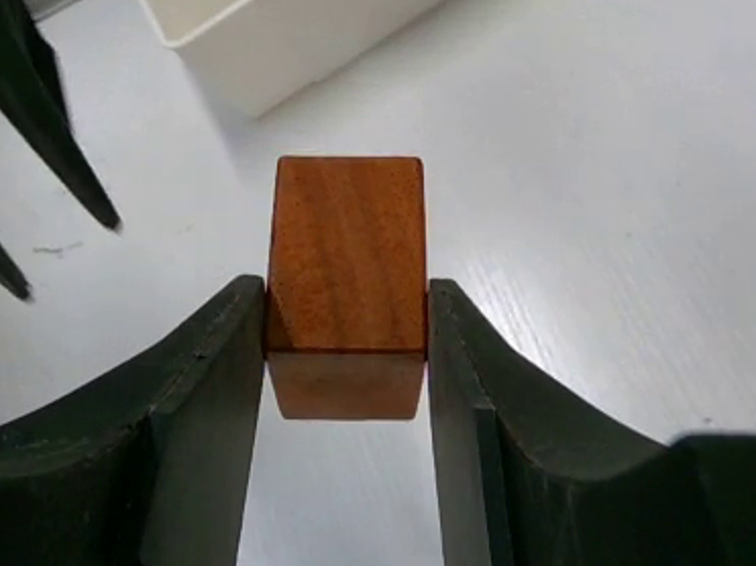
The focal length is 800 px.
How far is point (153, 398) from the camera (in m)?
0.09
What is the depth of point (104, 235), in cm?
54.7
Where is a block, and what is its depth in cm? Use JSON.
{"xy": [347, 255], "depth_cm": 15.0}
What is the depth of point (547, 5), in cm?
52.6
